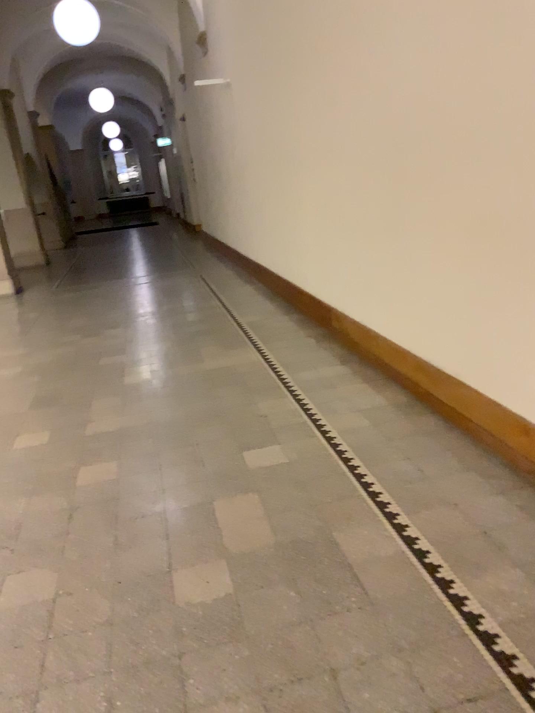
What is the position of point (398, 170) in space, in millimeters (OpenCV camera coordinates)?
(704, -952, 3150)

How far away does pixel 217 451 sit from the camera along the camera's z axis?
9.70 feet

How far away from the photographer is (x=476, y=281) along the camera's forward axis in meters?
2.60

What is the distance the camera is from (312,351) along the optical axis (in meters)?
4.40

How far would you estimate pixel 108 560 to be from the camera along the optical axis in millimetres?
2191

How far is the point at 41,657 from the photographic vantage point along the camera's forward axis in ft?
5.79

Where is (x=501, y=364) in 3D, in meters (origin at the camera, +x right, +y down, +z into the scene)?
(1.00, 0.07, 2.52)

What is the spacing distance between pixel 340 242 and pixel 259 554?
8.70 feet

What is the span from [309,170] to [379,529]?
10.5 feet

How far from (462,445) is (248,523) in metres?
1.10

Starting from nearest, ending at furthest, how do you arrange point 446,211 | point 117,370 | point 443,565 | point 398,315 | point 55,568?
1. point 443,565
2. point 55,568
3. point 446,211
4. point 398,315
5. point 117,370

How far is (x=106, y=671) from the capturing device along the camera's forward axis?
169 cm

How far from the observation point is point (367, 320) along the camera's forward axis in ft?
13.1

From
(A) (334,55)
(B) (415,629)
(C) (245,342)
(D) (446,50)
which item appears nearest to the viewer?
(B) (415,629)

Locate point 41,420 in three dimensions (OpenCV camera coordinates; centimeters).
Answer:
(-137, 44, 361)

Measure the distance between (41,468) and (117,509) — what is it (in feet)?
2.26

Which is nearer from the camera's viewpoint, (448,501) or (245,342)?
(448,501)

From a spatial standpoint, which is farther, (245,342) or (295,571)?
(245,342)

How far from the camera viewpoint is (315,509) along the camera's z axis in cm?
237

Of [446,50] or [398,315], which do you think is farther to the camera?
[398,315]

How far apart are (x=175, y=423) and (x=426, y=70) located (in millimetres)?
2203

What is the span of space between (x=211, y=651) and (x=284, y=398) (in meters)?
1.93

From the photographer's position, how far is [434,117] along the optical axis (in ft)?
8.87
